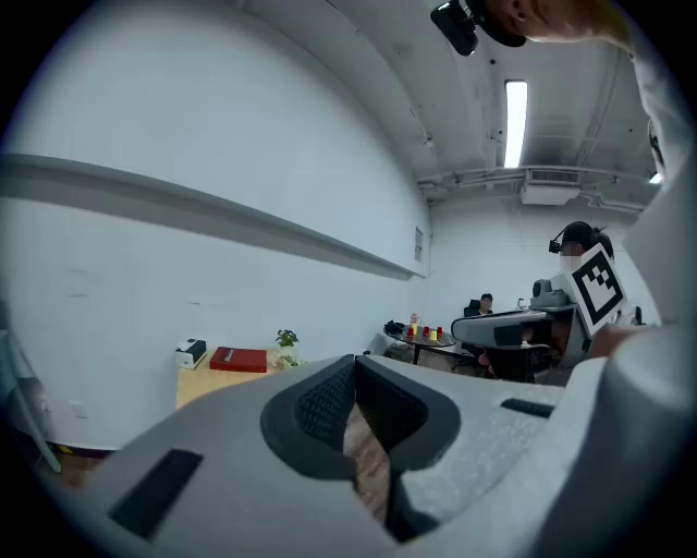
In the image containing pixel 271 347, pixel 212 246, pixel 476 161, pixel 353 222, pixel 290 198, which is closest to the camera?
pixel 212 246

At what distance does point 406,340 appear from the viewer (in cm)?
137.9

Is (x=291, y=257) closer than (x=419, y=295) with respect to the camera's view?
Yes

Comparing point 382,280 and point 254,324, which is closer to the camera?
point 254,324

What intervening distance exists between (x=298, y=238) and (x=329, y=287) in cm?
45.5

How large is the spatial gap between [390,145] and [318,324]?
2272 millimetres

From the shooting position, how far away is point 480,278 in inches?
98.70

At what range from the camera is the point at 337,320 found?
4.537 feet

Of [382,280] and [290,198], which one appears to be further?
[382,280]

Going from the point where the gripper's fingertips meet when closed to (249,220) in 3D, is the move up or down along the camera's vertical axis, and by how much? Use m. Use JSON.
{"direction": "up", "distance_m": 0.361}

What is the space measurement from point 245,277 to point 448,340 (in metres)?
1.75

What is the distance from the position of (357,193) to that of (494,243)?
2785mm

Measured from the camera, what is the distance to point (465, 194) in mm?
2696

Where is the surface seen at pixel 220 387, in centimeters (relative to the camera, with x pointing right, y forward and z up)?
(-46.9, 43.4, -40.2)

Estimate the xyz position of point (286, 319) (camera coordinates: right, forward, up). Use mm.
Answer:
(-414, 1014, -284)

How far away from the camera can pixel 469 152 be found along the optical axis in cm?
170.1

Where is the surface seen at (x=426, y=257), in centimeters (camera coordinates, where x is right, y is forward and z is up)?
(143.7, 294.3, 35.4)

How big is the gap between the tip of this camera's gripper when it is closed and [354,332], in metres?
1.55

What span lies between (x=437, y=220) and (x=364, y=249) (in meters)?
2.64

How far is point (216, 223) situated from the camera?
66.4cm

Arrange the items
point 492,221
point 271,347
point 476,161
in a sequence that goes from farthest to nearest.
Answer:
point 492,221 > point 476,161 > point 271,347

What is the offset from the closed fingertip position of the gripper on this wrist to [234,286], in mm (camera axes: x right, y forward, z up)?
(-617, 651, 2)

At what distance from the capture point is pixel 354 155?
123.1 cm

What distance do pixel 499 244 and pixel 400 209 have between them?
2094mm

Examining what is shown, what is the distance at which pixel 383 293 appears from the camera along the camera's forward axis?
78.88 inches

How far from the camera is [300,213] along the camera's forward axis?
0.88 m

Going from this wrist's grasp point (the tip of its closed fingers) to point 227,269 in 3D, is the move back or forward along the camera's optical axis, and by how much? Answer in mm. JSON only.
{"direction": "forward", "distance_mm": 617}
